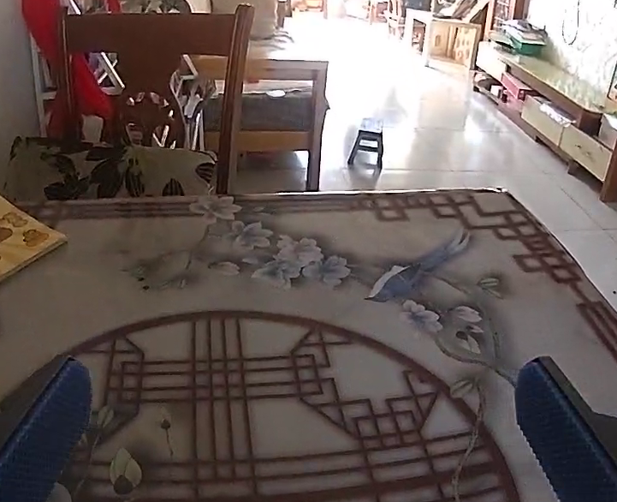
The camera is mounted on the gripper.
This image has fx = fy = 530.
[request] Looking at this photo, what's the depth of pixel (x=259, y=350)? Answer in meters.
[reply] Roughly 0.479 meters from the viewpoint.
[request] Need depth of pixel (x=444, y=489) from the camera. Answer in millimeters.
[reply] It's 364 millimeters away.
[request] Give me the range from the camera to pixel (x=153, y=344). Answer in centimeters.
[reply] It's roughly 47.5 centimeters from the lens.
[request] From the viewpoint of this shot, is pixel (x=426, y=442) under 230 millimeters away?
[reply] No.
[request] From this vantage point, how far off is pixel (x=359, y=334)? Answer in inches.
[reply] 19.9 inches, roughly.
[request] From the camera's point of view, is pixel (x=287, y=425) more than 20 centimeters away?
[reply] Yes.
